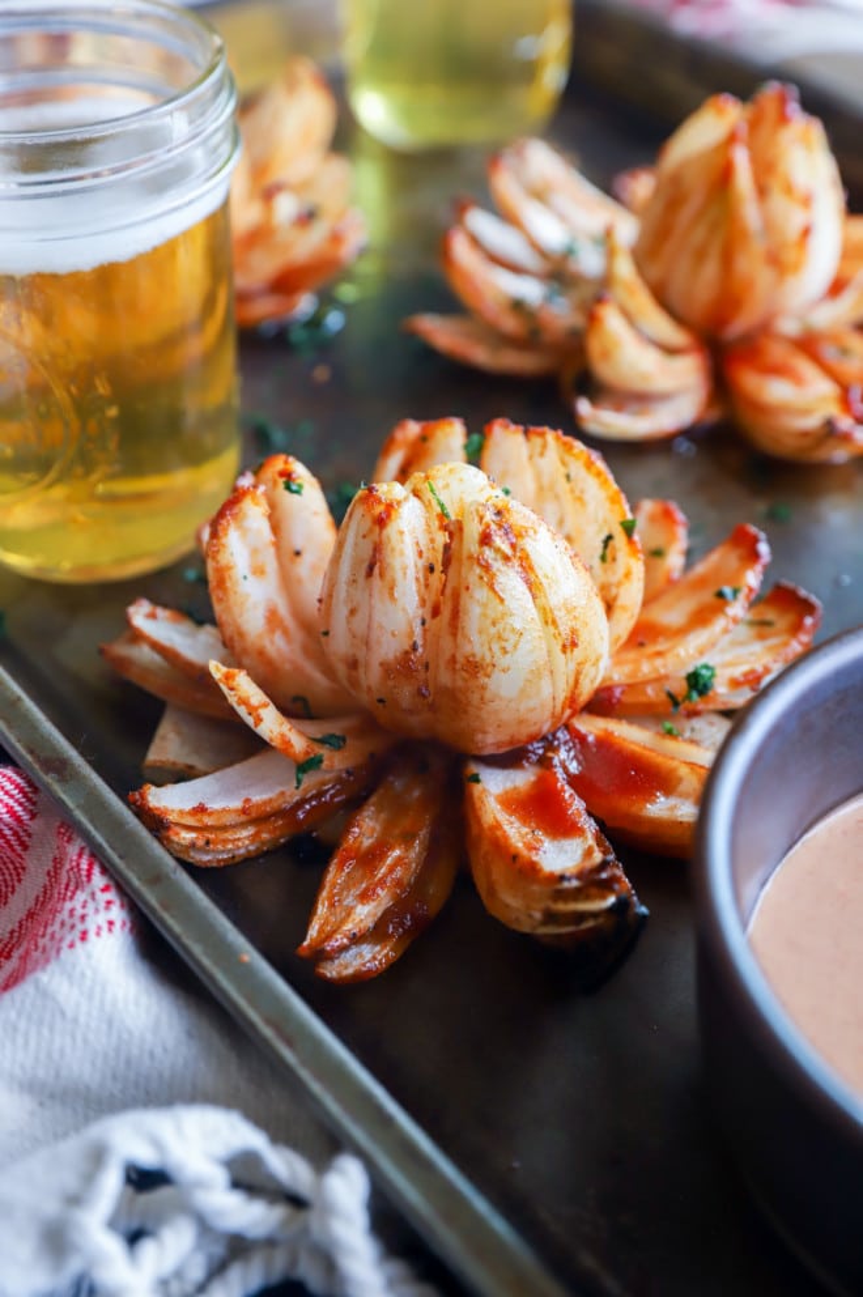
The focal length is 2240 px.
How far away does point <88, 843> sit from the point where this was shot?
449 mm
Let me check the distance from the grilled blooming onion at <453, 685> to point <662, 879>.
59 mm
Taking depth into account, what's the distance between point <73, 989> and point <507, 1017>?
84 mm
